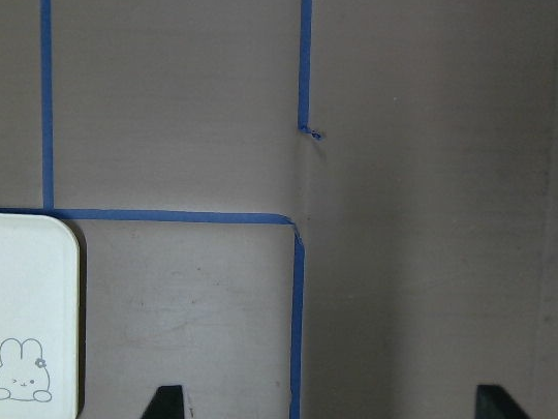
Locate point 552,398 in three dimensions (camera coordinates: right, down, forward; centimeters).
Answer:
(27.4, 19.0, 46.5)

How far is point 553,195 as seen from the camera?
0.453m

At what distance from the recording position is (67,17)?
455 millimetres

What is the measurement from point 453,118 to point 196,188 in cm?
25.2

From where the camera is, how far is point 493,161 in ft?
1.483

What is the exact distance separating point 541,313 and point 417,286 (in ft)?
0.415

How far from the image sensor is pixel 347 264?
1.515 ft

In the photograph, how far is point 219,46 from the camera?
1.485ft

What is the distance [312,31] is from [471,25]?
0.488 feet

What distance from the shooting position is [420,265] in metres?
0.460

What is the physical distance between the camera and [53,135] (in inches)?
18.20

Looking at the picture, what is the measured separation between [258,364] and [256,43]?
1.009 feet

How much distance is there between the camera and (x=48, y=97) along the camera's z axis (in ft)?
1.510

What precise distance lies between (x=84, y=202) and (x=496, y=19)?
1.395ft

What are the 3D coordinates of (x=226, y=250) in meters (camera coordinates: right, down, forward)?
(-0.050, 0.040, 0.464)

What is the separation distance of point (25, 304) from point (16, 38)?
0.251 m

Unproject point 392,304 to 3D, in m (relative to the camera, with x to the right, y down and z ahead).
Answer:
(0.111, 0.093, 0.463)

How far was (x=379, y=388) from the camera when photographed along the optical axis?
18.44 inches
